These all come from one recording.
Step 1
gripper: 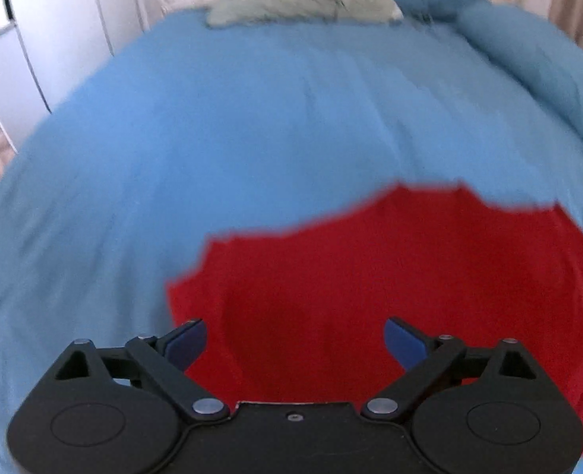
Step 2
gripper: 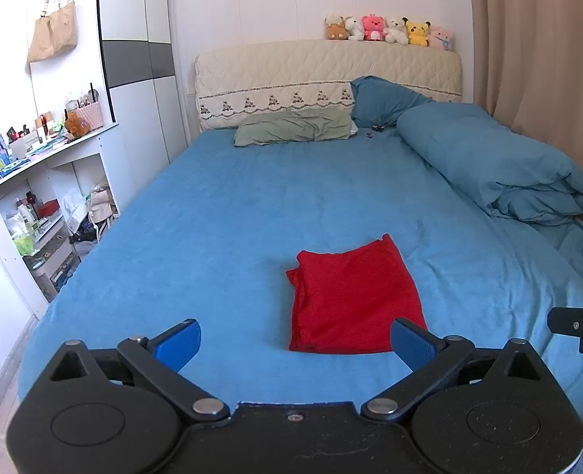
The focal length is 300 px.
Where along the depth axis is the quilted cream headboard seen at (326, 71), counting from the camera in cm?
161.1
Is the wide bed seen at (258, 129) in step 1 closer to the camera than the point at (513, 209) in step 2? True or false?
True
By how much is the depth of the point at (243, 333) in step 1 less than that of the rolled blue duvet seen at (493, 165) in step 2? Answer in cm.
50.5
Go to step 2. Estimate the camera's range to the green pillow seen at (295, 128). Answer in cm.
144.4
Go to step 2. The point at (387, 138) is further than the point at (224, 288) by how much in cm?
83.8
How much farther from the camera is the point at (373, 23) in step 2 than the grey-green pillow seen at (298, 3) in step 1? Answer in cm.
77.0
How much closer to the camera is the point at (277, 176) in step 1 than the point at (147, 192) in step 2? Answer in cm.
72.1
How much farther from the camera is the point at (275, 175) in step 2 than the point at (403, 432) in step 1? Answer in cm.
99.3
